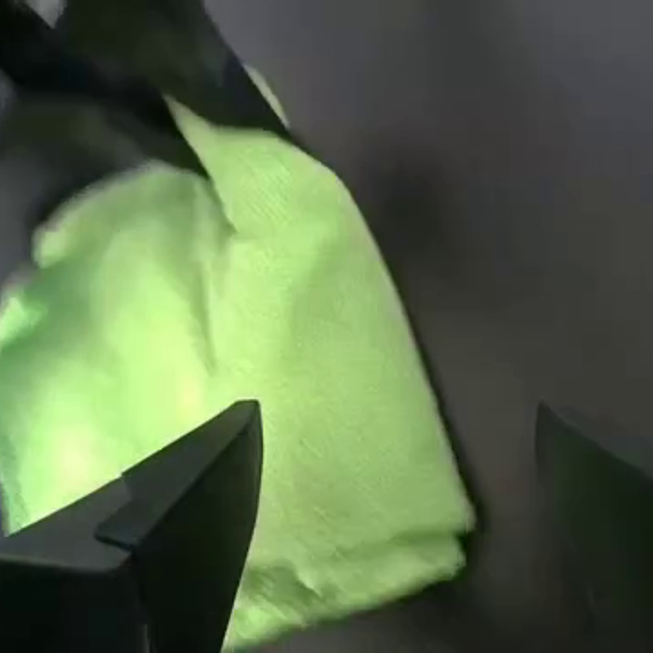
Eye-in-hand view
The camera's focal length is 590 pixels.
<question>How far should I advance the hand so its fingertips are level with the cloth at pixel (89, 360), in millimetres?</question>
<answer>78 mm</answer>
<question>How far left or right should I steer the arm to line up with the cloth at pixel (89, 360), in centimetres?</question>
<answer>left: 9.6 cm</answer>
